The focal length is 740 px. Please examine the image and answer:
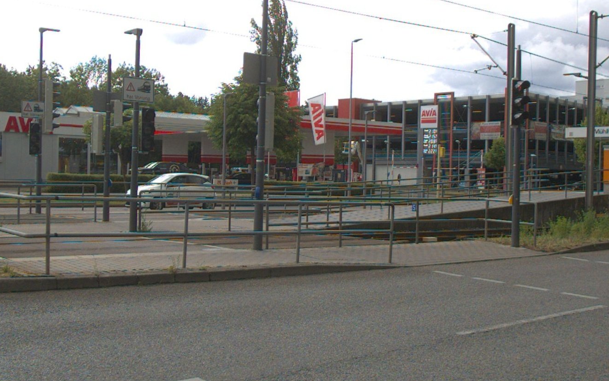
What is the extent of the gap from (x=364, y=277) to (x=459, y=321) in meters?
2.86

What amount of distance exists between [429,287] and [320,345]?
3.73 metres

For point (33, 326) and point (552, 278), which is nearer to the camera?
point (33, 326)

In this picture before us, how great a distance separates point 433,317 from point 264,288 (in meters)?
2.32

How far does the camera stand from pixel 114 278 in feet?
29.3

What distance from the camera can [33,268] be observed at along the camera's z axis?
9383 mm

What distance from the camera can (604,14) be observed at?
27333mm

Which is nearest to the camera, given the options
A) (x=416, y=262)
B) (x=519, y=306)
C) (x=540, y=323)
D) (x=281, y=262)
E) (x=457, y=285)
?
(x=540, y=323)

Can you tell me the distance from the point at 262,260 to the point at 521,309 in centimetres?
388

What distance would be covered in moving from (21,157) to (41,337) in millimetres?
42646

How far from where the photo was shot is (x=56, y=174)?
47.5m

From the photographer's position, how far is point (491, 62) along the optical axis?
99.0ft

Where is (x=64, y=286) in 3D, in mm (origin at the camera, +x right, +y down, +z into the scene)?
(-2792, 1066, 8560)

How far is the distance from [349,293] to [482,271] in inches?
136

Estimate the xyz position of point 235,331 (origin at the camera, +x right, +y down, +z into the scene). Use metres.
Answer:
(-0.64, 1.26, 7.01)

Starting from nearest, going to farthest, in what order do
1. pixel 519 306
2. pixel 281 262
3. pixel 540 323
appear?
1. pixel 540 323
2. pixel 519 306
3. pixel 281 262

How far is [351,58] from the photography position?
48894mm

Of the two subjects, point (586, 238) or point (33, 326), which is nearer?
point (33, 326)

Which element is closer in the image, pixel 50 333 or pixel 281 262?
pixel 50 333

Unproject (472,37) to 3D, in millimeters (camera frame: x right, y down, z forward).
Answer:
(7041, -6147, 31654)

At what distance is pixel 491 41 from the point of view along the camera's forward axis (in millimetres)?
30203

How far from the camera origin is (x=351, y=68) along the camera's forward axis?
48988mm

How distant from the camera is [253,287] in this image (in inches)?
371
